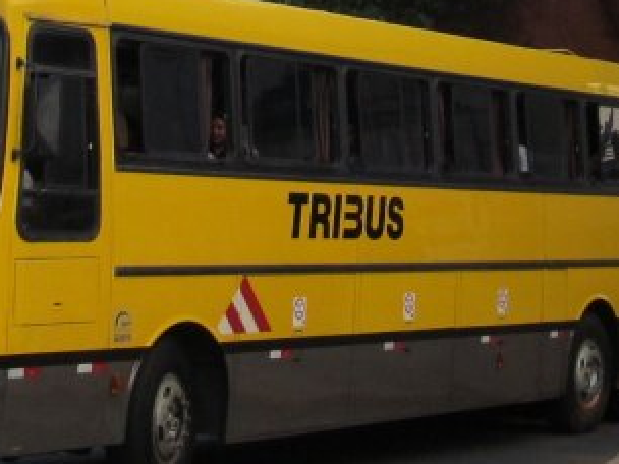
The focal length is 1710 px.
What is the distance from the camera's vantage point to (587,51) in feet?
95.5

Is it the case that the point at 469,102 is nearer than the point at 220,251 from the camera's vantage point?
No

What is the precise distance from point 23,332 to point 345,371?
138 inches

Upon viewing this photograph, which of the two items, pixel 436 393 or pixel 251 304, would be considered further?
pixel 436 393

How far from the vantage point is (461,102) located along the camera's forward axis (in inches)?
547

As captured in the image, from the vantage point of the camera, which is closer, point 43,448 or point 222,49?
point 43,448

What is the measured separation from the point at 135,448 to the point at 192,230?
4.73ft

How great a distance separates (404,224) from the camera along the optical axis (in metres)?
13.0

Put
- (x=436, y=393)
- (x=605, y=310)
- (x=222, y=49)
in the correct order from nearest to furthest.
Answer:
(x=222, y=49) < (x=436, y=393) < (x=605, y=310)

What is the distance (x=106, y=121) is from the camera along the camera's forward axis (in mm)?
9943

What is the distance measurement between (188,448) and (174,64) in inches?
94.2

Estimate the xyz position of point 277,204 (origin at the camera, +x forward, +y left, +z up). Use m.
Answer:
(11.55, 0.21, 0.19)

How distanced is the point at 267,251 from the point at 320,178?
2.90ft

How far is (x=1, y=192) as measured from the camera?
29.9ft

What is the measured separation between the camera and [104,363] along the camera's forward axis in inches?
387

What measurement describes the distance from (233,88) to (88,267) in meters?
2.00

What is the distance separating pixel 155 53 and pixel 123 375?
78.7 inches

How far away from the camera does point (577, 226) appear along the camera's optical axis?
15584 millimetres

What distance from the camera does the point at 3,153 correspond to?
30.1 feet

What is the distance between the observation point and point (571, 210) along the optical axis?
610 inches

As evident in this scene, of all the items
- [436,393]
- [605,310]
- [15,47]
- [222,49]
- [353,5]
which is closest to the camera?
[15,47]

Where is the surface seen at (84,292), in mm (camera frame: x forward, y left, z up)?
(9716, 1279, -343)

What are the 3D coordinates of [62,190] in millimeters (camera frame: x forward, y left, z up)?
(9585, 1392, 233)
